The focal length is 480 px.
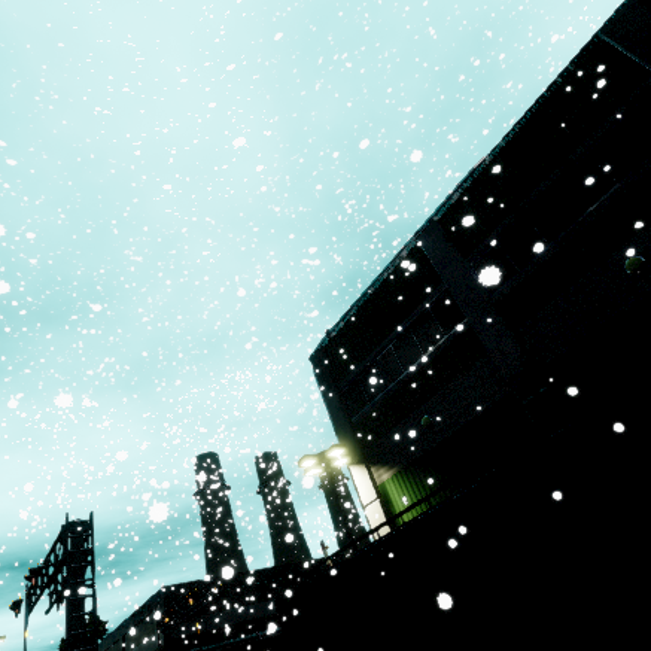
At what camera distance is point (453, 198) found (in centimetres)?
1799

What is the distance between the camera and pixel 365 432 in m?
20.1

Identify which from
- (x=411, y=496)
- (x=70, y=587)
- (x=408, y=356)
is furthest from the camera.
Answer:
(x=408, y=356)

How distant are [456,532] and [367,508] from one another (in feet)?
30.8

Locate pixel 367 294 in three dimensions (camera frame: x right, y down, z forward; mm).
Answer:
(1715, -1295, 20839)

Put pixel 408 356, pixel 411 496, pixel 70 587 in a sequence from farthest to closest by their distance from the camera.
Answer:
pixel 408 356, pixel 411 496, pixel 70 587

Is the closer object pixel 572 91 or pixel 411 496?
pixel 572 91

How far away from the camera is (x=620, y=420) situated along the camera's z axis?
1019cm

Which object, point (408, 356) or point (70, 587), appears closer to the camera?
point (70, 587)

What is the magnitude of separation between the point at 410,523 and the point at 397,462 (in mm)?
7574

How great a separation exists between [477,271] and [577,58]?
268 inches

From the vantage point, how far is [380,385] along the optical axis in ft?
65.4

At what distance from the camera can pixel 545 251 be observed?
15144 millimetres

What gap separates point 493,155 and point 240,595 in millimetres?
36434

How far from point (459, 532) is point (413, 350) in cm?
925

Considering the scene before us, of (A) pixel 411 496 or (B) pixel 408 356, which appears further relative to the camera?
(B) pixel 408 356

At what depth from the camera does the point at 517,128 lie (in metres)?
16.4

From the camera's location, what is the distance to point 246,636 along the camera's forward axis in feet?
113

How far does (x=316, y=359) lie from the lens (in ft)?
75.5

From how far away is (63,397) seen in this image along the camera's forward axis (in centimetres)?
433

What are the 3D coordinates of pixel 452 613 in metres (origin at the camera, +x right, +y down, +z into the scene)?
(2.62, 6.06, 10.10)

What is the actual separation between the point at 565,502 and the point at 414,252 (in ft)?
40.0

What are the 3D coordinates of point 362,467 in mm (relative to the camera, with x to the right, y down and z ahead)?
(1453, 5869, 19635)
